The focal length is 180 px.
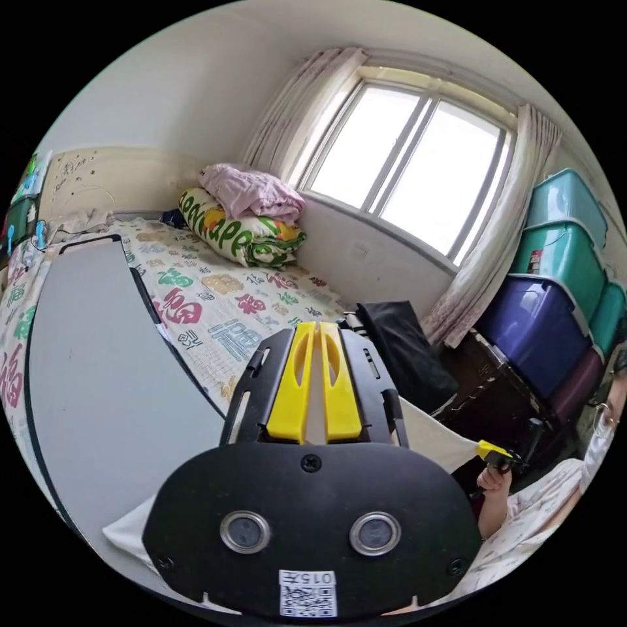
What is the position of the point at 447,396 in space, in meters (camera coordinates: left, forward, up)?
(-0.484, 0.545, -0.286)

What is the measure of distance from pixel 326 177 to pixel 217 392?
7.708ft

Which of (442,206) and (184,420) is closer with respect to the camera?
(184,420)

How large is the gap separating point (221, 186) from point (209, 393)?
5.051 ft

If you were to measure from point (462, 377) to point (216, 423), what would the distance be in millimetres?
1145

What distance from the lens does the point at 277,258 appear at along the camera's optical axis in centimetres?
157.0

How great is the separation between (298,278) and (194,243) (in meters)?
1.011

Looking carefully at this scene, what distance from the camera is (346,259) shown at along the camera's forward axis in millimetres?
1621

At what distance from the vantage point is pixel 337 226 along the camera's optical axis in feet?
5.120

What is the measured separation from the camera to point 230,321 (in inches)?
30.84

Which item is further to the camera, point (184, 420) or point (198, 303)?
point (198, 303)

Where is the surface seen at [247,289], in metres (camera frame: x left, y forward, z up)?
(0.435, 1.088, 0.192)

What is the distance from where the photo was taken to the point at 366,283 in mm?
1592

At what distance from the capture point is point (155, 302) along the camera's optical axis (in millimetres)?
622

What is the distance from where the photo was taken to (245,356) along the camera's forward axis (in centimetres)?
66.3

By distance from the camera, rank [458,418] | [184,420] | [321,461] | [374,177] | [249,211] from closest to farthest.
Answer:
1. [321,461]
2. [184,420]
3. [458,418]
4. [249,211]
5. [374,177]

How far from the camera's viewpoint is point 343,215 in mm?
1503

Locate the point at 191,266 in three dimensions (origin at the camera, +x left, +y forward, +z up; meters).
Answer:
(0.821, 1.008, 0.351)

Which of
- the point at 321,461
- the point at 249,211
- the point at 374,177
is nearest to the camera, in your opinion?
the point at 321,461

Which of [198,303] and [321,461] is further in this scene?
[198,303]

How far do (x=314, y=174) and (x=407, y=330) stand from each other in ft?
6.998

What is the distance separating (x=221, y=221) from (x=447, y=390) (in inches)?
68.67

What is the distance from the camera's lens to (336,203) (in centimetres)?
157.5
